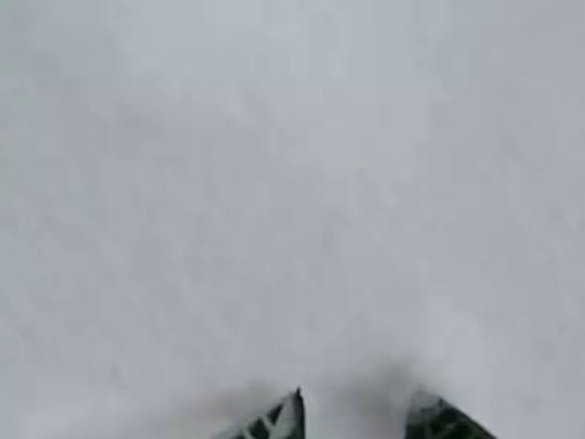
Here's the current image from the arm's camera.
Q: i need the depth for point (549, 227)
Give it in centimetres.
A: Approx. 13.0 cm
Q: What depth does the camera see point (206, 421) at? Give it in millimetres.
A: Approx. 142 mm
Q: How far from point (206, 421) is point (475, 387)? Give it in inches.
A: Approx. 2.1 in
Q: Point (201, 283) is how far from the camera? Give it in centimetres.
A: Approx. 13.7 cm
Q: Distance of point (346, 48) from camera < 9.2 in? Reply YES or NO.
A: YES
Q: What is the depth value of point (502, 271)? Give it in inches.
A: Approx. 5.2 in
